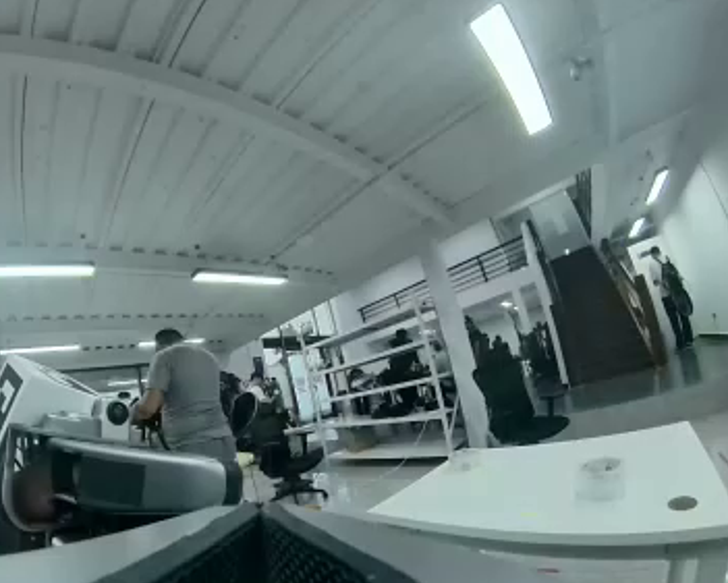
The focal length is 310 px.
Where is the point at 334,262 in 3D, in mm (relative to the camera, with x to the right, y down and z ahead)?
(-361, -376, 4077)

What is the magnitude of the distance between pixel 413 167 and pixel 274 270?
6.131 ft

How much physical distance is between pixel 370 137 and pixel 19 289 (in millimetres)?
3398

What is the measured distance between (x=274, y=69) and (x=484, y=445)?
368.9 cm

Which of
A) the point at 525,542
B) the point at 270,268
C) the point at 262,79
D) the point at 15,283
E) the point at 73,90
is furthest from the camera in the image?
the point at 270,268

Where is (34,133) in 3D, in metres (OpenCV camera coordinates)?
(-1.573, -0.927, 0.986)

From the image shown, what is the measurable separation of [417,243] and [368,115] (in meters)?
1.949

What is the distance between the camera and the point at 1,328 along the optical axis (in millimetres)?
2082

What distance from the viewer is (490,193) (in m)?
3.307

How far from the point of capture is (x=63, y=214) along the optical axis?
1531mm

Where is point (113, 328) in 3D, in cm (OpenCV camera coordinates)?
(-320.0, 38.9, 317.6)

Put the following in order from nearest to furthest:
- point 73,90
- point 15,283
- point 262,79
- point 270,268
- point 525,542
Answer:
1. point 525,542
2. point 73,90
3. point 262,79
4. point 15,283
5. point 270,268

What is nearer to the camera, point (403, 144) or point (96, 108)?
point (96, 108)

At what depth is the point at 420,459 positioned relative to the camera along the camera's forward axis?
135.93 inches

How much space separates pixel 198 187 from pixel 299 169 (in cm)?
74.4

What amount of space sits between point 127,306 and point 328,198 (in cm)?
272.1

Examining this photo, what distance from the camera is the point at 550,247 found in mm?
6769

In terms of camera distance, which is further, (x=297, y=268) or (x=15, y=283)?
(x=297, y=268)

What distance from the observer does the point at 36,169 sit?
1148 mm

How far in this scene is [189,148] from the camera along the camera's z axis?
1.658m

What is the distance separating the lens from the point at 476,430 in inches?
127.93

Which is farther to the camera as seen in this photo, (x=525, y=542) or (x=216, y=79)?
(x=216, y=79)

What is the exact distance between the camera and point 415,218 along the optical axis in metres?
3.620
